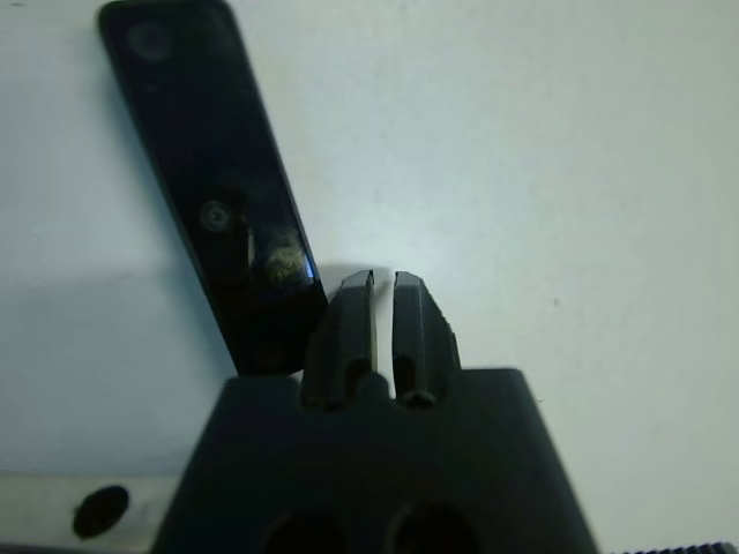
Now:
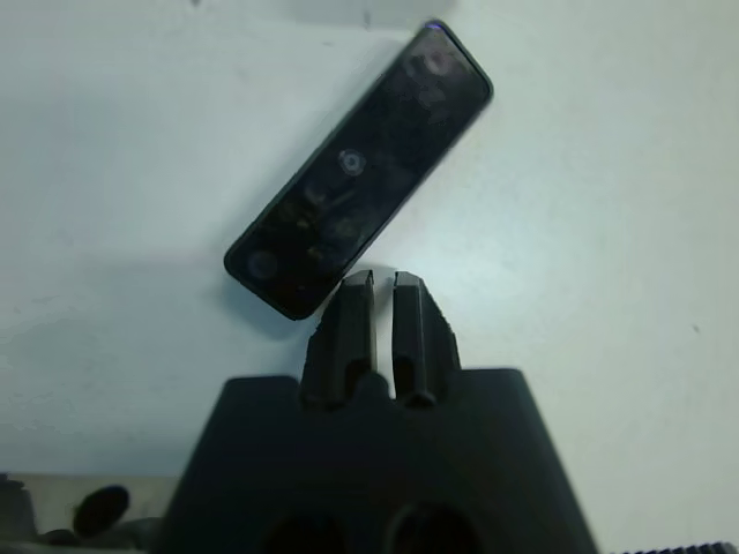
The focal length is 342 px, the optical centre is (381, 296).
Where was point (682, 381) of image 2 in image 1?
[558, 350]
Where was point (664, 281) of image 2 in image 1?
[524, 252]
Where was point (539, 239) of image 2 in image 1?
[375, 221]
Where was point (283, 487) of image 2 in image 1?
on the gripper
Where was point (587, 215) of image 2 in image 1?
[427, 189]
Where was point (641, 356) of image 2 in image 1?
[510, 332]
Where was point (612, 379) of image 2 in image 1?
[483, 360]
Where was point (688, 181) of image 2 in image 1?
[537, 143]
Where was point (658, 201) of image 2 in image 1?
[506, 167]
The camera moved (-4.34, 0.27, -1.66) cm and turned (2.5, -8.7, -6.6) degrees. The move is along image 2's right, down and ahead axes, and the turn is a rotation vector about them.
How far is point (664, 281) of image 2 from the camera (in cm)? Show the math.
In image 1: (524, 252)
Lens distortion: small
Without the rotation = (524, 252) rotated by (-2.5, 8.7, 6.6) degrees = (593, 285)
Parallax in x = 593 - 664 = -71 px
Pixels from centre = 593 - 381 = 212 px
Depth = (focal length * move right - pixels from centre * move ahead) / parallax = (342 * (-4.34) - 212 * (-1.66)) / (-71) = (-1484.28 - (-351.92)) / (-71) = -1132.36 / (-71) = 15.9 cm
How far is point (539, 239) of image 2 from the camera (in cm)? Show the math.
In image 1: (375, 221)
Lens distortion: small
Without the rotation = (375, 221) rotated by (-2.5, 8.7, 6.6) degrees = (435, 239)
Parallax in x = 435 - 539 = -104 px
Pixels from centre = 435 - 381 = 54 px
Depth = (focal length * move right - pixels from centre * move ahead) / parallax = (342 * (-4.34) - 54 * (-1.66)) / (-104) = (-1484.28 - (-89.64)) / (-104) = -1394.64 / (-104) = 13.4 cm
